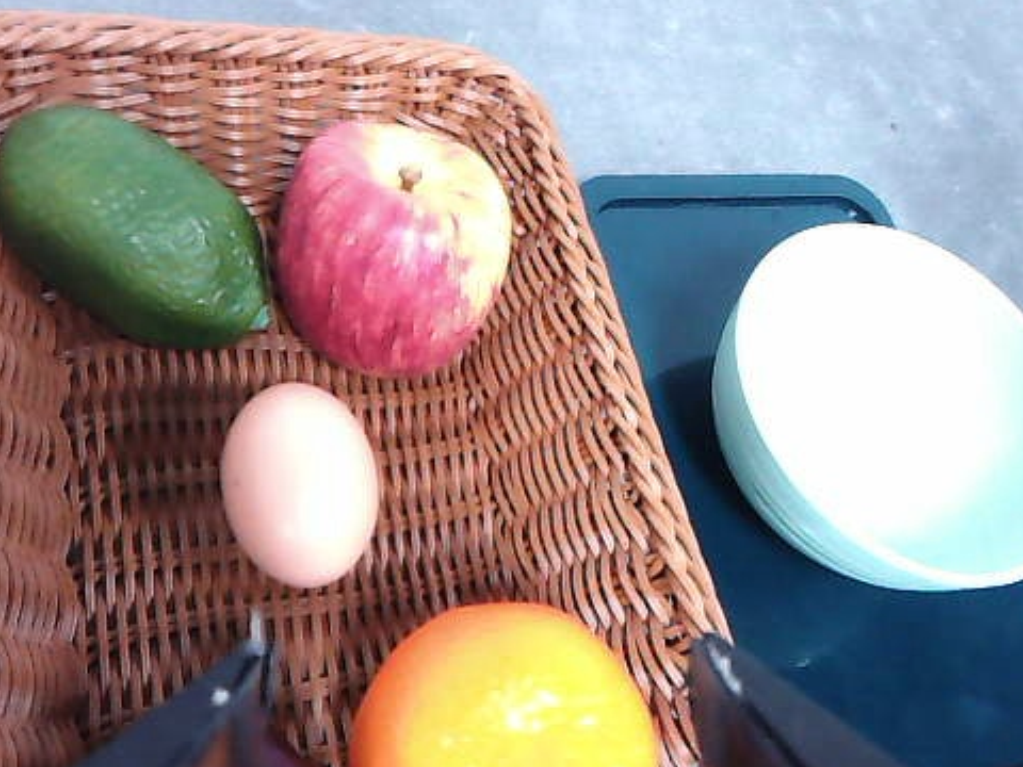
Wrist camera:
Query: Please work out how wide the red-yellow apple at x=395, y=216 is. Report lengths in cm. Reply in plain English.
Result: The red-yellow apple at x=395, y=216 has a width of 6.7 centimeters.
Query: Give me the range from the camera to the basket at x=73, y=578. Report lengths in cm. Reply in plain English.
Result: Relative to the camera, the basket at x=73, y=578 sits at a depth of 26.9 centimeters.
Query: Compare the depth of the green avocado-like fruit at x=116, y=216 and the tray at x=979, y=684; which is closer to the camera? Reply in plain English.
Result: In the comparison between the green avocado-like fruit at x=116, y=216 and the tray at x=979, y=684, the closer to the camera is the green avocado-like fruit.
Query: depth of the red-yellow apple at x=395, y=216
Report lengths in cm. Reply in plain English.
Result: The camera sees the red-yellow apple at x=395, y=216 at a depth of 26.9 centimeters.
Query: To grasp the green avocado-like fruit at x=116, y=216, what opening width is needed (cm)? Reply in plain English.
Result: The green avocado-like fruit at x=116, y=216 measures 5.4 centimeters across.
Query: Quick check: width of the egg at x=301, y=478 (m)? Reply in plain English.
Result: From the image, the width of the egg at x=301, y=478 is estimated at 0.043 meters.
